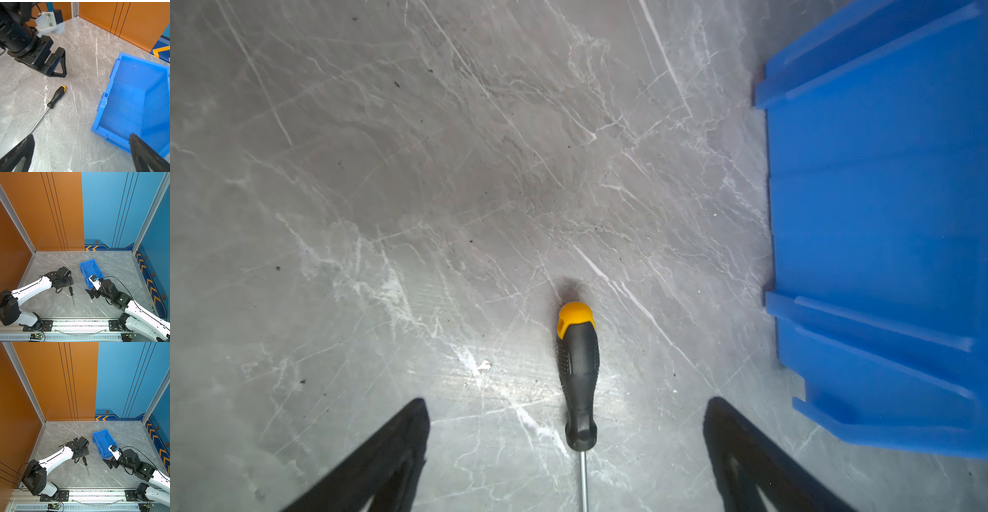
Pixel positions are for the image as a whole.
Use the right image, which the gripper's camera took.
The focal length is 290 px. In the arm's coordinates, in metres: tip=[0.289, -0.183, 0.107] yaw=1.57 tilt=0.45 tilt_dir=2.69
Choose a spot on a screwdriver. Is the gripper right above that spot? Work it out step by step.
Screwdriver: pixel (577, 377)
Going straight down, the gripper lands at: (538, 326)
Error right in the image ~ 0.020 m
Error up in the image ~ -0.022 m
Image right, in the arm's axes = (cos(yaw), sin(yaw)) = (cos(1.57), sin(1.57)) = (0.001, 1.000)
Image up, in the arm's axes = (-sin(yaw), cos(yaw)) = (-1.000, 0.001)
Move = error right * image right + error up * image up = 0.020 * (0.001, 1.000) + (-0.022) * (-1.000, 0.001) = (0.022, 0.020) m
Goal = tip + move = (0.289, -0.183) + (0.022, 0.020) = (0.311, -0.163) m
Distance to move = sqrt(0.022**2 + 0.020**2) = 0.030 m
Lined up (within 0.02 m)? 0.030 >= 0.02, so no
